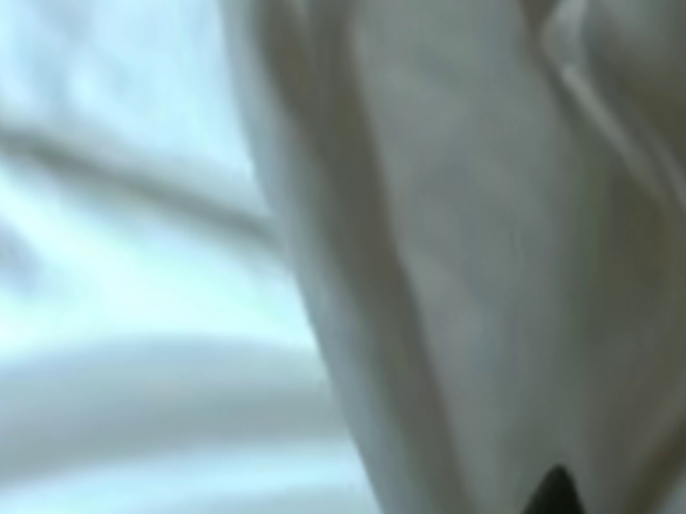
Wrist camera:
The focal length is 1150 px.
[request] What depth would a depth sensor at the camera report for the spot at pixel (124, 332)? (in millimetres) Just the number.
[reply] 252
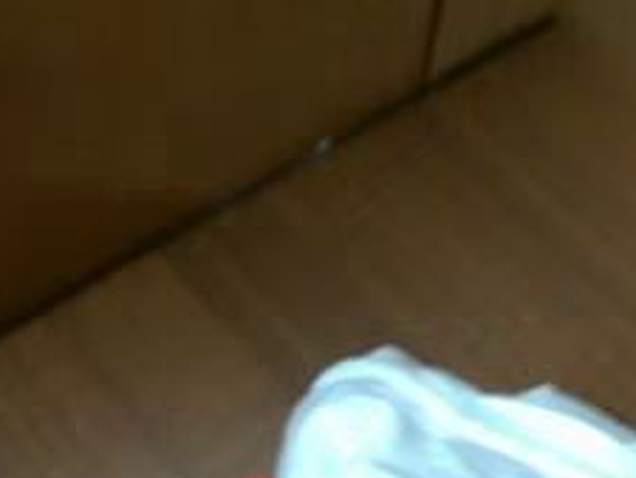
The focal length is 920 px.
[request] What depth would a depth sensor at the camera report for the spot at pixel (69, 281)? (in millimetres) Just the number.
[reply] 421
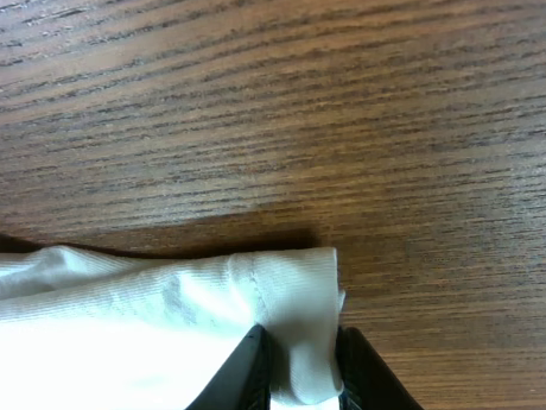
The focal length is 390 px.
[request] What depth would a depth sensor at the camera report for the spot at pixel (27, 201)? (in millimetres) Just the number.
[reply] 98
